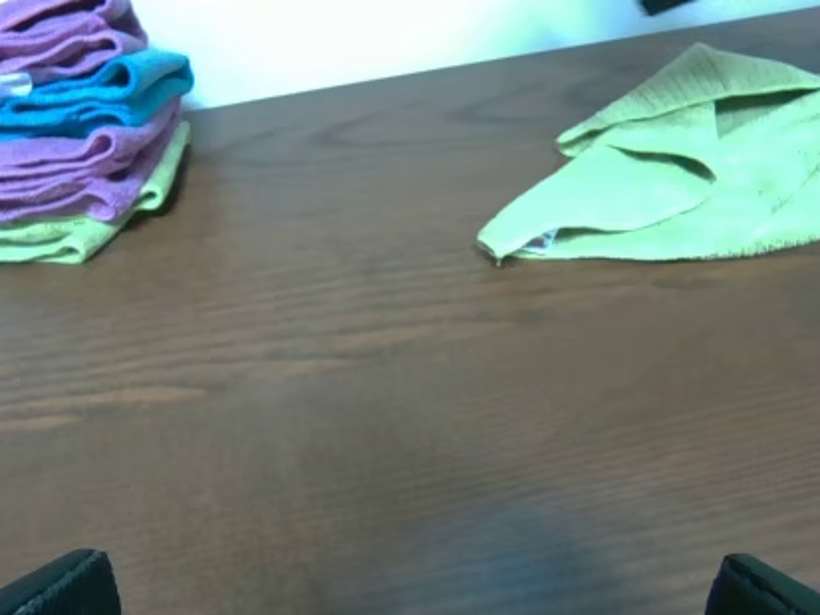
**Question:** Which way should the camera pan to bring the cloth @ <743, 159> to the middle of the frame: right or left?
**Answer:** Right

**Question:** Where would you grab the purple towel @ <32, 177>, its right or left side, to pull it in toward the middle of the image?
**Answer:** Right

